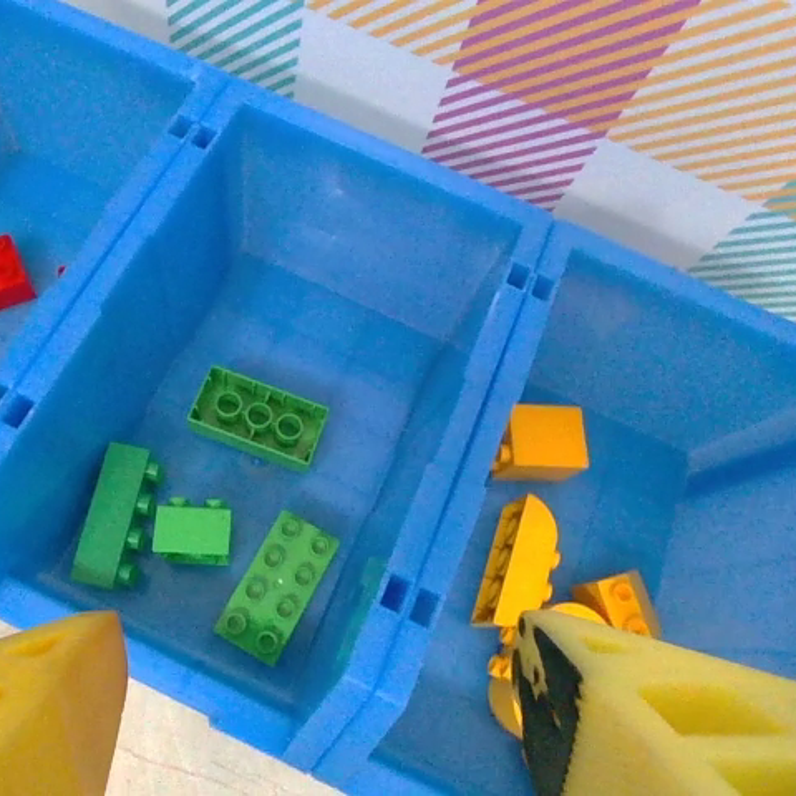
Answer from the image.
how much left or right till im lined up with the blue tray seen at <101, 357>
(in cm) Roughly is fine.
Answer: 8 to the left
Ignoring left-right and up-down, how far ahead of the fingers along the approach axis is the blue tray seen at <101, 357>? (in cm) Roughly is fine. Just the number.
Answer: 17
